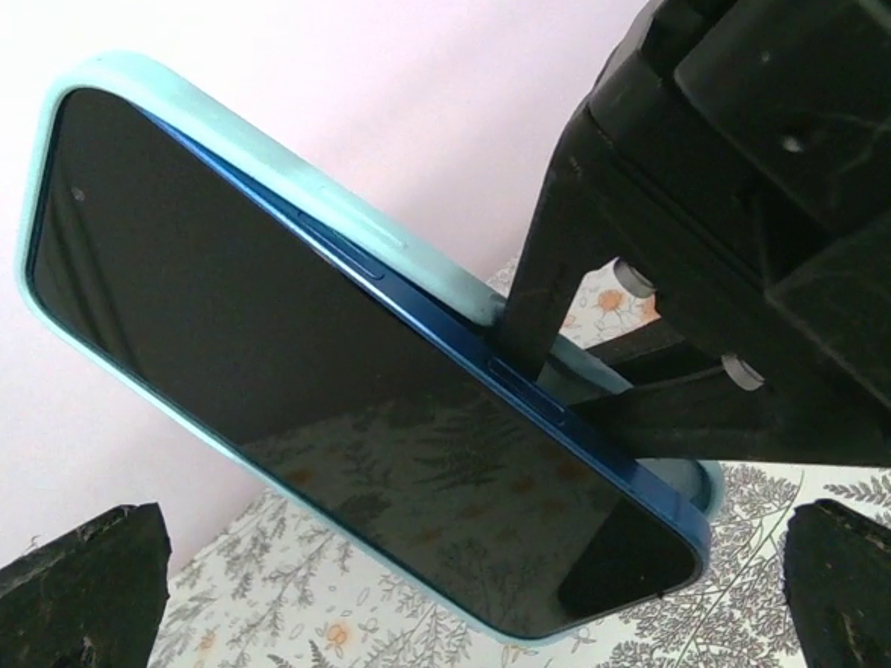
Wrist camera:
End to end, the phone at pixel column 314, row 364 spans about 14.6 cm.
